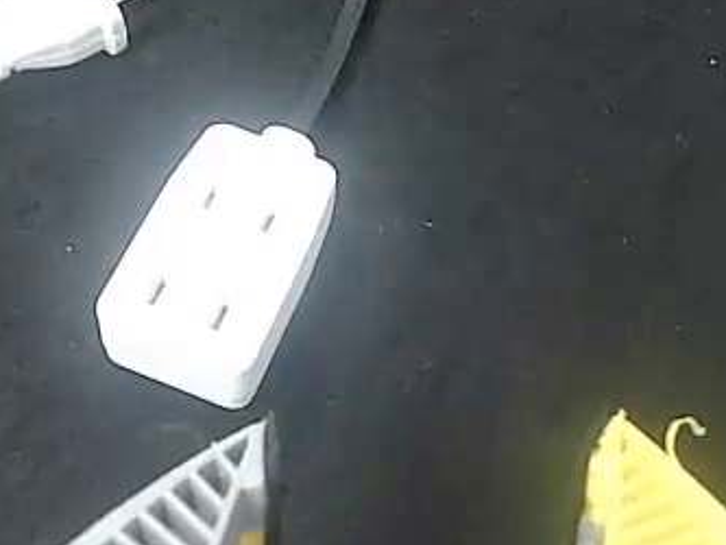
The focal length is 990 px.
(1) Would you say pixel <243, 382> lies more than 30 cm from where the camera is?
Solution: No
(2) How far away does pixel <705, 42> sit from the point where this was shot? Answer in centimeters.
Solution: 24.0
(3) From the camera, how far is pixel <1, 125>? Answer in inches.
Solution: 8.2
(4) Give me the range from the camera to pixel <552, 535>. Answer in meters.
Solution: 0.182
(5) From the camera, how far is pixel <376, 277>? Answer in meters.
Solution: 0.202
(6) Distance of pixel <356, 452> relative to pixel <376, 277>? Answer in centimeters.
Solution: 3.7
